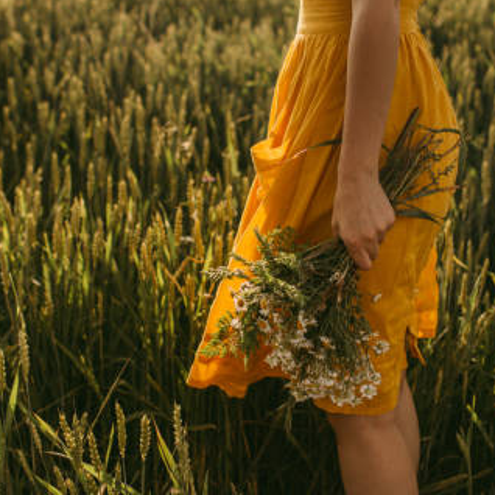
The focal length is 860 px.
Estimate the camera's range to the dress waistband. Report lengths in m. 1.47 m
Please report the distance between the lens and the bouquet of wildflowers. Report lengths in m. 1.37 m
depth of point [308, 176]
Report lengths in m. 1.46 m
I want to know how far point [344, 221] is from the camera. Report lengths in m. 1.36 m
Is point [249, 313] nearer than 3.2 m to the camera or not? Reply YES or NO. YES
